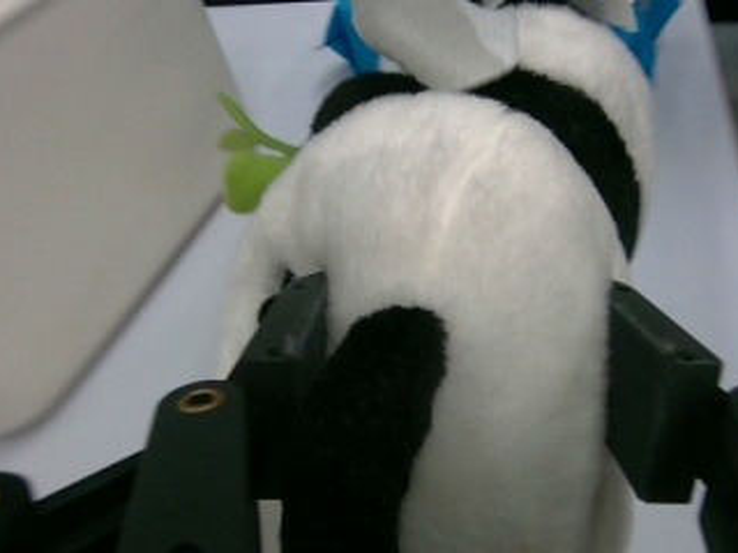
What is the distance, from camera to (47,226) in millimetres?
235

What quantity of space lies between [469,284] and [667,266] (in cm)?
20.8

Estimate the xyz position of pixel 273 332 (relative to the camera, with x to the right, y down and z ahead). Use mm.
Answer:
(-15, 9, 80)

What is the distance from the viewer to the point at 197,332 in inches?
10.99

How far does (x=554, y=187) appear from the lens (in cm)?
8.1

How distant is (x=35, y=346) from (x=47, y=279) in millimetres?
32

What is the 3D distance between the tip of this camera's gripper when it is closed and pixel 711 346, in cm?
16.9

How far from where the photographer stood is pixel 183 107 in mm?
289

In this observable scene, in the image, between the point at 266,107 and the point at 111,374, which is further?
the point at 266,107

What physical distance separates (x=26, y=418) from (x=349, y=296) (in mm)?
235

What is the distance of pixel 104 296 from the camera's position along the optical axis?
0.893ft

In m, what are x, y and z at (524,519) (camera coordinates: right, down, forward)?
(0.026, 0.041, 0.083)

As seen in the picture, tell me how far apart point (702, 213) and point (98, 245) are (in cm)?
31.4

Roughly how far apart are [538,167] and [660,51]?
0.342m

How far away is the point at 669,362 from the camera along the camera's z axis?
6.7 cm

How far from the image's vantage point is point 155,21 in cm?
26.0

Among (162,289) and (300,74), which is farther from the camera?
(300,74)

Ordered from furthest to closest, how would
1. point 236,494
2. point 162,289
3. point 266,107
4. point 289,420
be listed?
point 266,107 > point 162,289 > point 289,420 > point 236,494

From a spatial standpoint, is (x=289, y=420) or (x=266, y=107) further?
(x=266, y=107)

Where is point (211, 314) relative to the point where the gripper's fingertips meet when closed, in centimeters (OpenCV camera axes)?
(-10.5, 1.3, 17.2)

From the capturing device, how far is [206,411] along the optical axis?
6.5cm

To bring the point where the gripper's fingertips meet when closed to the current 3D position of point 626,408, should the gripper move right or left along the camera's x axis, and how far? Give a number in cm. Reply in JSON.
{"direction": "right", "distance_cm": 2.3}

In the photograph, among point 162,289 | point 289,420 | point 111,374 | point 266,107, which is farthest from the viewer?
point 266,107

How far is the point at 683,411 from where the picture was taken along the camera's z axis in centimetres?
6.7

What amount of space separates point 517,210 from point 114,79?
0.234 metres

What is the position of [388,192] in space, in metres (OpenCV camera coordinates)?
(0.004, -0.016, 0.098)

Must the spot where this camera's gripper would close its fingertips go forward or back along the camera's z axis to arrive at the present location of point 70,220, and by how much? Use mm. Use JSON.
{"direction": "forward", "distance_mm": 132}
